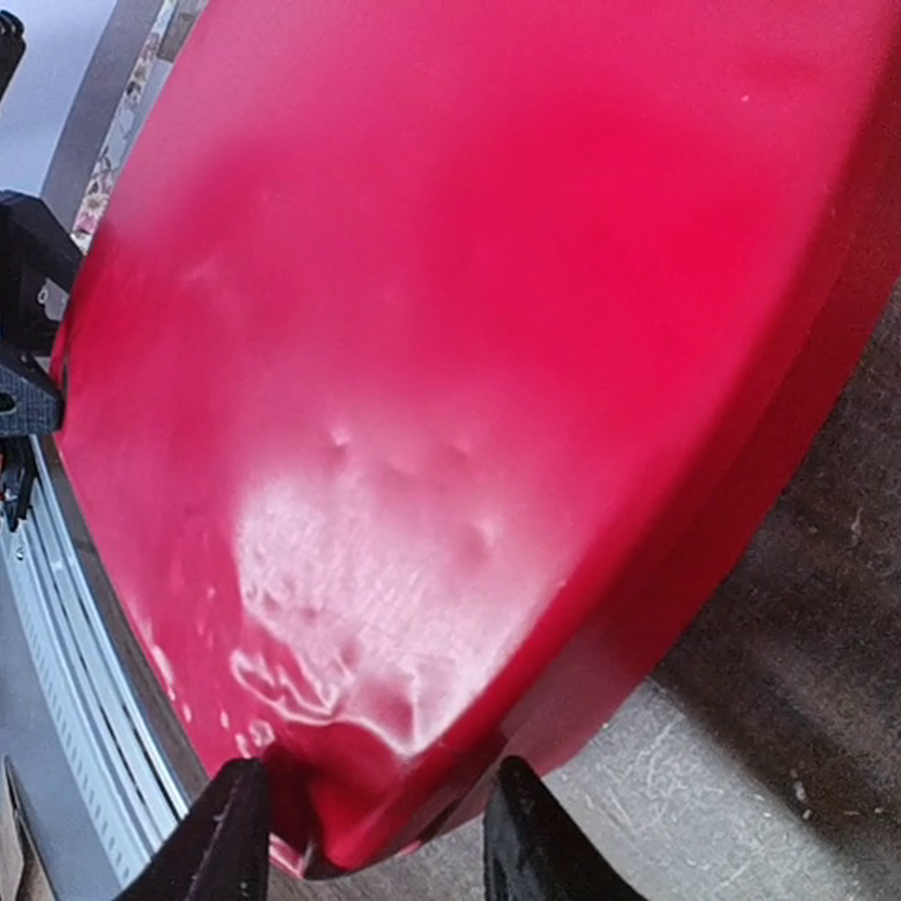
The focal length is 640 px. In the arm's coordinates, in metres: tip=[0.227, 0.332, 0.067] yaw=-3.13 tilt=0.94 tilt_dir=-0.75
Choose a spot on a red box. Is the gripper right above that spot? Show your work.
Red box: pixel (507, 338)
Spot straight below the gripper: (376, 787)
Gap right in the picture ≈ 0.036 m
Gap up in the picture ≈ 0.061 m
Picture right, in the arm's axes = (cos(yaw), sin(yaw)) = (cos(-3.13), sin(-3.13)) = (-1.000, -0.012)
Picture up, in the arm's axes = (-sin(yaw), cos(yaw)) = (0.012, -1.000)
Move = gap right × picture right + gap up × picture up = 0.036 × (-1.000, -0.012) + 0.061 × (0.012, -1.000) = (-0.035, -0.061) m
Target = tip + move = (0.227, 0.332) + (-0.035, -0.061) = (0.192, 0.271) m
Distance to move = √((-0.035)² + (-0.061)²) = 0.070 m
Lined up (within 0.02 m)? 0.070 ≥ 0.02, so no
